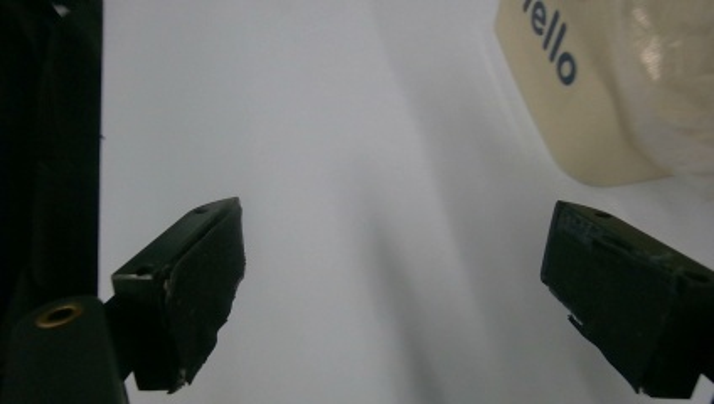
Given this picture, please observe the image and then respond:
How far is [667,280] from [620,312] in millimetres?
12

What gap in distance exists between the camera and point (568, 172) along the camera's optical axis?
0.200 metres

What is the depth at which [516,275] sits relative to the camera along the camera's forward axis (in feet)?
0.612

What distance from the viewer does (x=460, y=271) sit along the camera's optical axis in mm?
190

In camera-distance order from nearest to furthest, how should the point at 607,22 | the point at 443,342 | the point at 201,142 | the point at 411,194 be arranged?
the point at 607,22, the point at 443,342, the point at 411,194, the point at 201,142

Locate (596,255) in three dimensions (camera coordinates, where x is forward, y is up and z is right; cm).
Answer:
(7.5, -1.1, 5.0)

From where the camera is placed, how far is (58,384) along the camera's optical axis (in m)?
0.047

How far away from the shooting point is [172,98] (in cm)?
24.6

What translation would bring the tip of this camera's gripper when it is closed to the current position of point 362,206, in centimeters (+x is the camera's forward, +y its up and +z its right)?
(9.5, 0.4, -0.5)

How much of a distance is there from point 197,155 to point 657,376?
0.761 feet

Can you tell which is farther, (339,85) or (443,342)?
(339,85)

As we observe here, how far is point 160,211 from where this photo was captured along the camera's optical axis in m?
0.218

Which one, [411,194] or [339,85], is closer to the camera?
[411,194]

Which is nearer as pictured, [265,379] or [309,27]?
[265,379]

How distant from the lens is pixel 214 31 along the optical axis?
264mm

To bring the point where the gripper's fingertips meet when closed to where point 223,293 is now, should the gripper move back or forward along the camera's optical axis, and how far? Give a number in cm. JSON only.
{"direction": "back", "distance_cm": 3.3}

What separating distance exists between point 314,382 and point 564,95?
0.186 metres

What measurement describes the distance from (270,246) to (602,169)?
0.176 metres

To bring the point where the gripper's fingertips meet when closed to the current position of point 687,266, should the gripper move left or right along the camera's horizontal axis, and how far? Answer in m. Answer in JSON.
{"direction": "right", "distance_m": 0.048}

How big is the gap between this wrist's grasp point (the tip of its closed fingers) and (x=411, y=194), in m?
0.098

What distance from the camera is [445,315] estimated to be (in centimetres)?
18.3

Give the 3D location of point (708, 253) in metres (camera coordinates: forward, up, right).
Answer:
(0.181, -0.026, 0.175)

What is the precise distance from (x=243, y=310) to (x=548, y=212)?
0.171m

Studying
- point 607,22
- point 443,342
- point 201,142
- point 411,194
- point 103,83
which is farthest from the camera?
point 103,83

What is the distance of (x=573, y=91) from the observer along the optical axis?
16.9 cm

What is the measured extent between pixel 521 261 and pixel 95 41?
0.332 m

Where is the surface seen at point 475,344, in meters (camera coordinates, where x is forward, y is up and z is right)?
(0.177, -0.069, 0.058)
